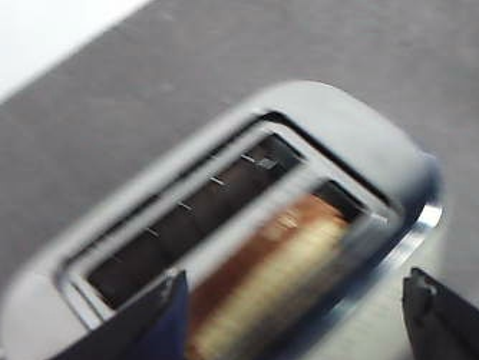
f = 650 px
Prompt: Fingertips to the bread at (266, 280), what's the distance?
A: 93cm
B: 9cm
C: 20cm
D: 44cm
Response: C

Prompt: how much further does the gripper need to advance to be level with the toaster at (395, 167)
A: 41cm
B: 9cm
C: 24cm
D: 15cm
Response: C

Prompt: what sideways move puts the gripper in line with the toaster at (395, 167)?
A: left: 6cm
B: right: 6cm
Response: B

